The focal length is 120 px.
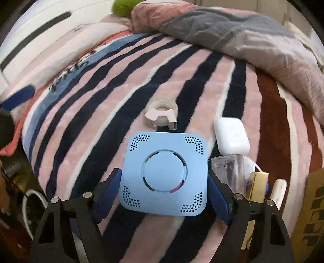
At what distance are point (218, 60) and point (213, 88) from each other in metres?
0.129

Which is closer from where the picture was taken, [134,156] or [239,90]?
[134,156]

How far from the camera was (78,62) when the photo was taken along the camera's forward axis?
0.891ft

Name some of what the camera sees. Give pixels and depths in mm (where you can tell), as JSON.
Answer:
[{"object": "cream stick", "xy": [278, 191]}, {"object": "clear plastic box", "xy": [227, 168]}, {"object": "pinkish tape ring", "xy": [162, 115]}, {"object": "white earbud case", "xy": [231, 134], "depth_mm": 125}, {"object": "gold bar", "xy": [257, 186], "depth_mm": 87}]

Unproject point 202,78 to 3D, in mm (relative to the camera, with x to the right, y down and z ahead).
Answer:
(73, -105, 194)

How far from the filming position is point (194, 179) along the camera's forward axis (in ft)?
0.322

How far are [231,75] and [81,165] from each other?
0.978 feet

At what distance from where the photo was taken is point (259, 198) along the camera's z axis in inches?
3.21

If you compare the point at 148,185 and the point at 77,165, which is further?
the point at 77,165

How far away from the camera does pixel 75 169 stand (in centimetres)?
13.2

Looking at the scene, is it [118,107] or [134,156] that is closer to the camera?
[134,156]

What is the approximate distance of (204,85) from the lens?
18.3 cm

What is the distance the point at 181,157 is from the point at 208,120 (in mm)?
73

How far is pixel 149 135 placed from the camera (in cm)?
12.0

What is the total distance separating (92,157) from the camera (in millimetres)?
139

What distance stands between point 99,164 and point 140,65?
20.7cm

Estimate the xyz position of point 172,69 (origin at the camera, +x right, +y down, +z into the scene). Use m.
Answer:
(0.020, -0.131, 0.212)

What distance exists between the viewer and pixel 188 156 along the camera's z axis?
0.107 metres
